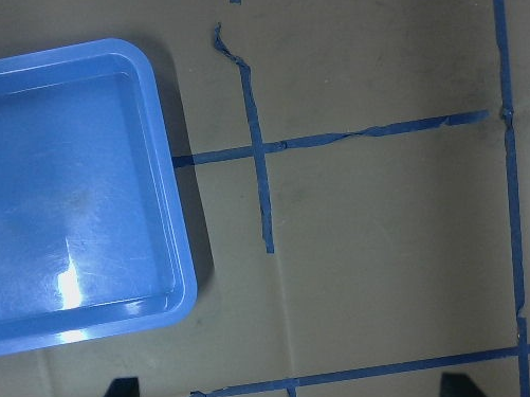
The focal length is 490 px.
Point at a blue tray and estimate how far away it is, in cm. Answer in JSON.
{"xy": [50, 240], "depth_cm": 47.8}
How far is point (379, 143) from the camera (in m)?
0.464
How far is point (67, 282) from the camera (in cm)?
48.4
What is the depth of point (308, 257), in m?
0.481
